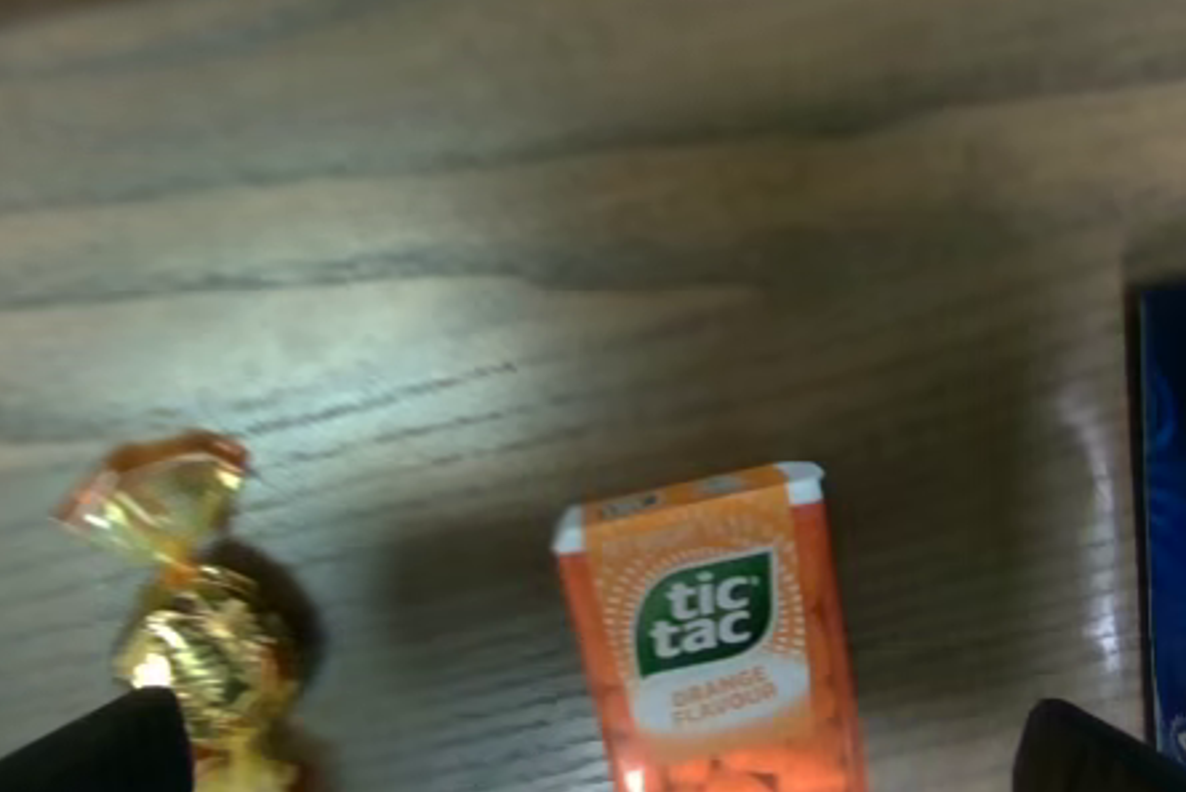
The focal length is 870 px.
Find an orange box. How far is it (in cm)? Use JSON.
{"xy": [694, 558], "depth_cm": 11.9}
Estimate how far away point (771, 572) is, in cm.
12.0
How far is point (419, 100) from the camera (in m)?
0.129
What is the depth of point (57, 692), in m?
0.138
